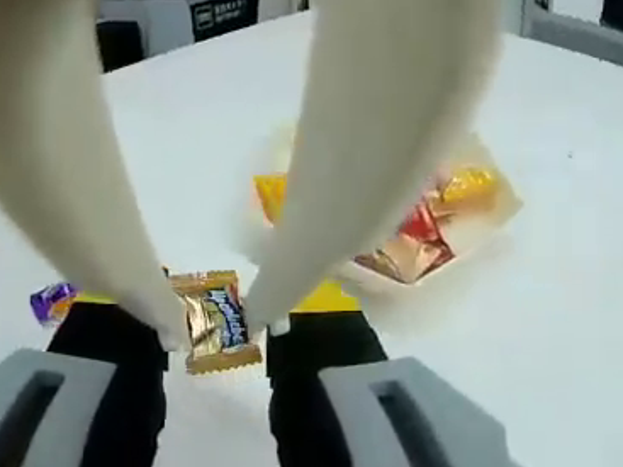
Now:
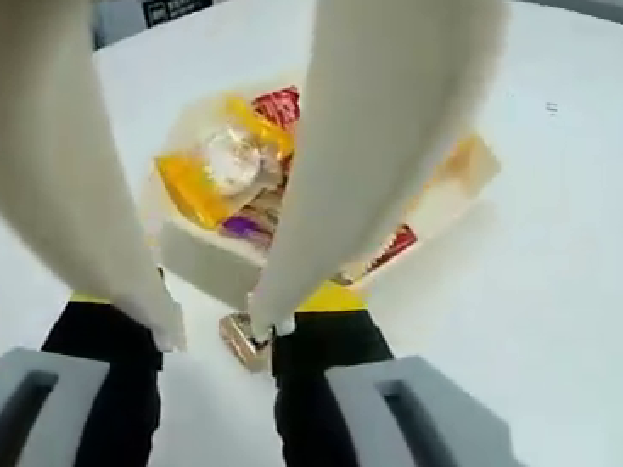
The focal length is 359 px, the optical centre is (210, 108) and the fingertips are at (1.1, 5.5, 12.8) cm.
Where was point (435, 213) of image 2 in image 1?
[461, 244]
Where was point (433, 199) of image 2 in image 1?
[459, 231]
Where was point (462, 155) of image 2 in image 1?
[488, 194]
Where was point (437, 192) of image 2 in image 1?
[463, 225]
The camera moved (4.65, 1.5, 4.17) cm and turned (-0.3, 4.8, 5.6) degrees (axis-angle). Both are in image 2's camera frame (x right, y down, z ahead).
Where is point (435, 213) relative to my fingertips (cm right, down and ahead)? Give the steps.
In image 1: (461, 244)
Lens distortion: too large to triangulate
Depth ≈ 16.3 cm
Right of the camera ≈ 12.4 cm
Down from the camera ≈ 5.8 cm
Offset = (right, down, depth) - fingertips = (12.4, 5.8, 16.3) - (1.1, 5.5, 12.8) = (11.3, 0.3, 3.5) cm
Between the fingers? no
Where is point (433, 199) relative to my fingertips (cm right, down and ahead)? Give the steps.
In image 1: (459, 231)
Lens distortion: too large to triangulate
Depth ≈ 16.8 cm
Right of the camera ≈ 12.5 cm
Down from the camera ≈ 5.1 cm
Offset = (right, down, depth) - fingertips = (12.5, 5.1, 16.8) - (1.1, 5.5, 12.8) = (11.4, -0.4, 4.0) cm
Between the fingers? no
